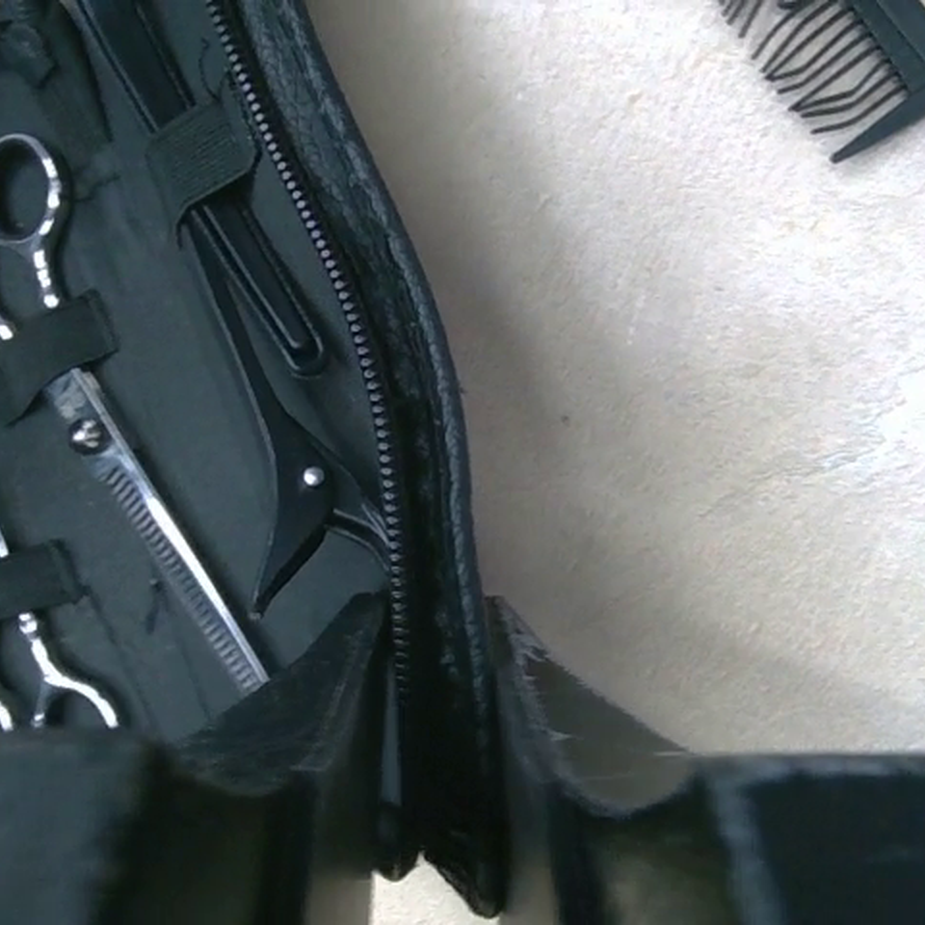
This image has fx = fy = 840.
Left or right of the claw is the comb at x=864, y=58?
Should be right.
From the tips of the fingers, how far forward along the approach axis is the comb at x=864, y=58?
6 centimeters in the pointing direction.
